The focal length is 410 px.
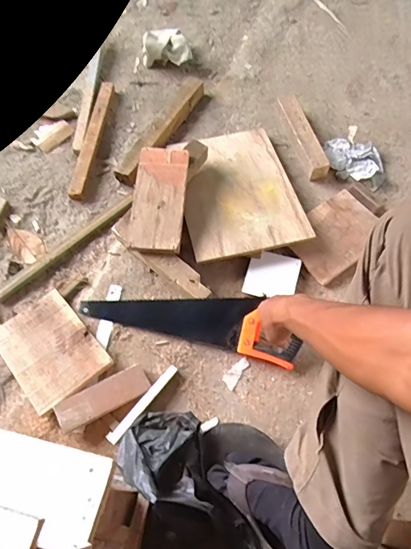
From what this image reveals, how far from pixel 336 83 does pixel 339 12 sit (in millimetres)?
310

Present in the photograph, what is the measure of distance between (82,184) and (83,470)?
65.9 cm

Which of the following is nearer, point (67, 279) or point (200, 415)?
point (200, 415)

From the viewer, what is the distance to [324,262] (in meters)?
0.810

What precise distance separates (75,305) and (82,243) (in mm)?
153

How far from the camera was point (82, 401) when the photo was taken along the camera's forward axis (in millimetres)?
671

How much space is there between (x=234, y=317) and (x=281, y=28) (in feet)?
3.104

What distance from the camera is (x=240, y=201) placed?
34.02 inches

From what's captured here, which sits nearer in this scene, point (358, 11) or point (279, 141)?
point (279, 141)

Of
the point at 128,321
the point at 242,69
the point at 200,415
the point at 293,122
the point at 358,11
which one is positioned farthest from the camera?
the point at 358,11

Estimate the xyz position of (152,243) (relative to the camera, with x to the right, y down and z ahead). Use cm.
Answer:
(-9.9, -5.8, 77.4)

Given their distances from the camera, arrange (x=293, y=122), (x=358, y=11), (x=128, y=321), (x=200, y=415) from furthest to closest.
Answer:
(x=358, y=11) > (x=293, y=122) > (x=128, y=321) > (x=200, y=415)

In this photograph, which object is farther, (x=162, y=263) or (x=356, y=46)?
(x=356, y=46)

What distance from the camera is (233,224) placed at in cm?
83.4

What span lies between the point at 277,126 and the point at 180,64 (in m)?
0.331

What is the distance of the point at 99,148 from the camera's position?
1.000m

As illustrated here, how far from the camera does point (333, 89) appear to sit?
1090 mm

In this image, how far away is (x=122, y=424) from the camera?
2.193ft

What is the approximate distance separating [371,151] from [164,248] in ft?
1.764

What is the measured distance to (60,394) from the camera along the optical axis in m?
0.689

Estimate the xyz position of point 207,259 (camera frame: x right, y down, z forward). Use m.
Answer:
(0.004, -0.028, 0.787)

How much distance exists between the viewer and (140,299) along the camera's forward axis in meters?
0.790

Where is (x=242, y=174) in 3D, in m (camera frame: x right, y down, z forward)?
(0.082, -0.221, 0.906)
